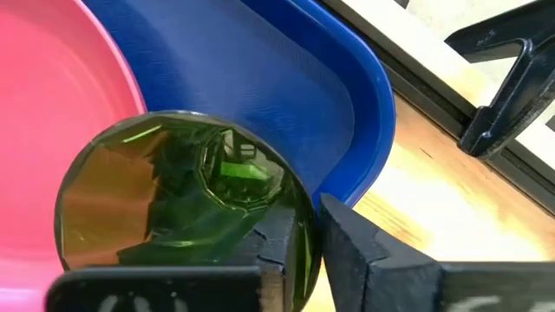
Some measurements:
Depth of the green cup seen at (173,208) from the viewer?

11.1 centimetres

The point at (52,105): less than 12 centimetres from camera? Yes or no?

no

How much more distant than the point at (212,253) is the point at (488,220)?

9.6 centimetres

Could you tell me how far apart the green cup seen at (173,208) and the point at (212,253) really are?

2.4 centimetres

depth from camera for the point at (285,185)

10.1 centimetres

